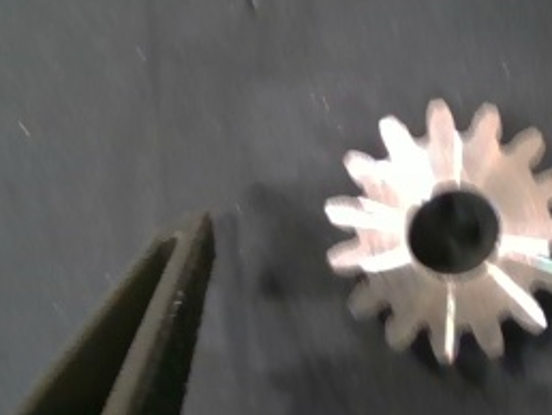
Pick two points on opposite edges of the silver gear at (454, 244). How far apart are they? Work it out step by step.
Real size ≈ 3.9 cm
Edges: (449, 111), (459, 338)
Size in the image = sqrt((459 - 449)^2 + (338 - 111)^2) = 227 px
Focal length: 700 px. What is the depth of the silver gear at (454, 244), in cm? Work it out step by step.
Distance from the camera = focal length * real size / size in the image = 700 * 3.9 / 227 = 12.0 cm
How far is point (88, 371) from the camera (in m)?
0.089
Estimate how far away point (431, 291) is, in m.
0.117
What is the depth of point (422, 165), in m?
0.116
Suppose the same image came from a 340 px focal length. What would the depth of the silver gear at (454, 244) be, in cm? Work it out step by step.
Distance from the camera = focal length * real size / size in the image = 340 * 3.9 / 227 = 5.8 cm
